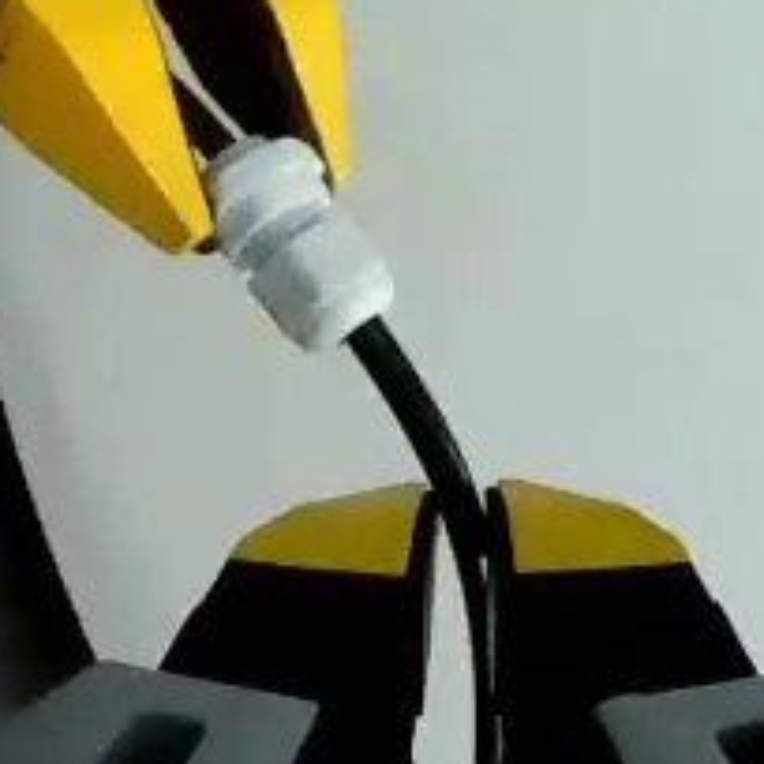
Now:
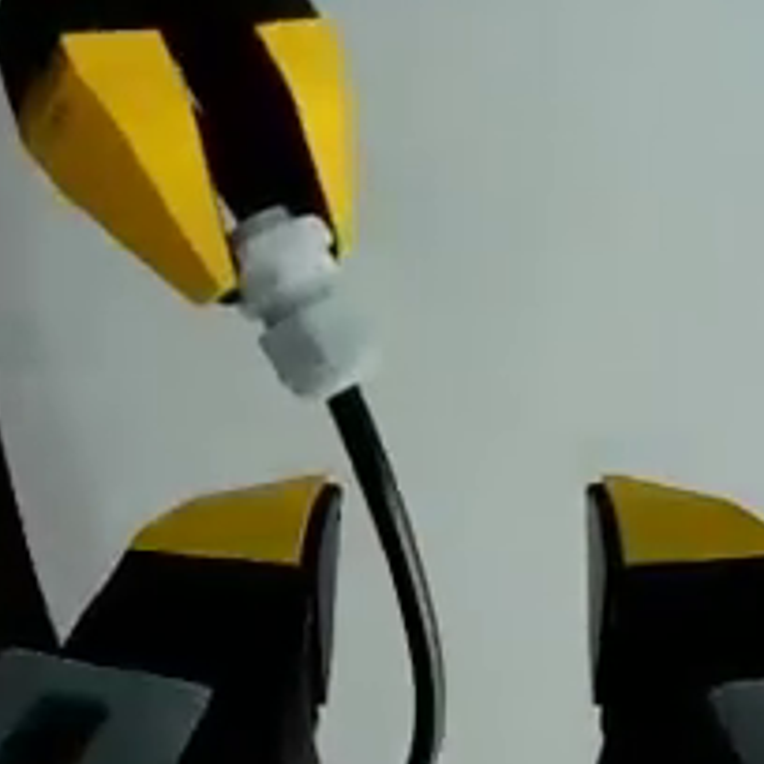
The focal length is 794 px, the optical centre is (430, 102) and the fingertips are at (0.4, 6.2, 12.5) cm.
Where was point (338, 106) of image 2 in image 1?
[329, 23]
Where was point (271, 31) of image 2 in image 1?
out of view
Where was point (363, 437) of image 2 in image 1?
[397, 374]
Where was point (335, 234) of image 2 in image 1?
[327, 161]
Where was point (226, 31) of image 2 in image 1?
out of view
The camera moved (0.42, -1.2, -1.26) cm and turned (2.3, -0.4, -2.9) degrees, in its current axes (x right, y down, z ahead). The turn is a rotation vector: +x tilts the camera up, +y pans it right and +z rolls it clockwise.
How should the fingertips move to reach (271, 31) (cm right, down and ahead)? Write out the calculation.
Match in image 1: out of view, so can't triangulate
Depth by eye ≈ 15.0 cm
Right of the camera = (x − centre x) × depth / focal length = (271 − 430) × 15.0 / 794 = -3.0 cm
Down from the camera = (y − centre y) × depth / focal length = (31 − 102) × 15.0 / 794 = -1.3 cm
From the fingertips = (right, down, depth) − fingertips = (-3.0, -1.3, 15.0) − (0.4, 6.2, 12.5) = (-3.4, -7.5, 2.5) cm
Is that point where the fingertips would close? no
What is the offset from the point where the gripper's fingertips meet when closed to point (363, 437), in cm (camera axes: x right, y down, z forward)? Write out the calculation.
Match in image 1: (397, 374)
Lens distortion: too large to triangulate
Depth by eye ≈ 13.4 cm
Right of the camera ≈ -1.2 cm
Down from the camera ≈ 6.1 cm
From the fingertips = (right, down, depth) − fingertips = (-1.2, 6.1, 13.4) − (0.4, 6.2, 12.5) = (-1.6, -0.1, 0.9) cm
Is that point where the fingertips would close? maybe
